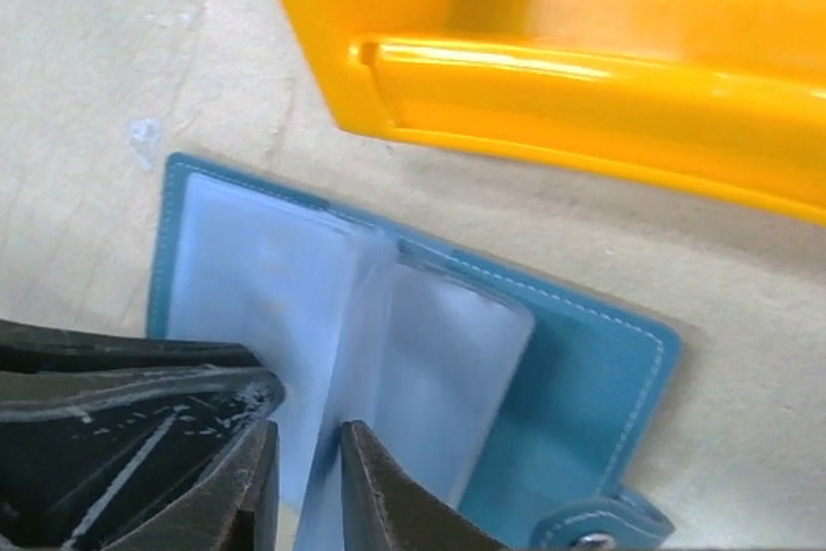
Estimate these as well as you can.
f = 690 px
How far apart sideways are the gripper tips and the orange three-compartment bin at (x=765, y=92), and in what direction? Right by 0.07 meters.
